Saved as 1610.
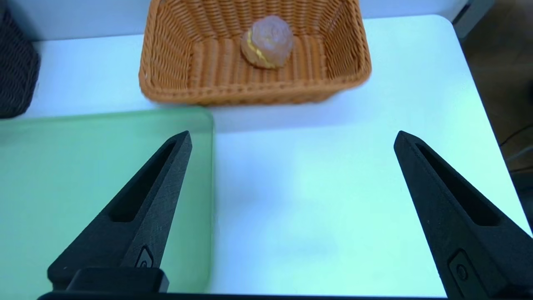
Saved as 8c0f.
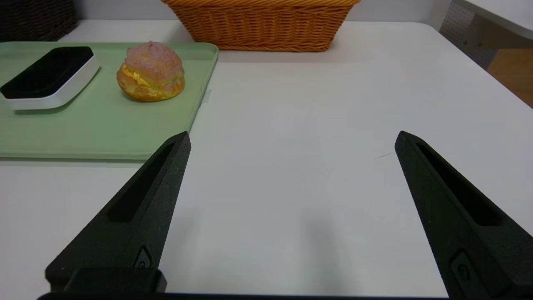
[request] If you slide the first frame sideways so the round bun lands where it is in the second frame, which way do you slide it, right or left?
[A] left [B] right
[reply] [A]
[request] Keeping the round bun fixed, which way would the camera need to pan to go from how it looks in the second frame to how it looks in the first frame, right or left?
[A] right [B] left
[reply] [B]
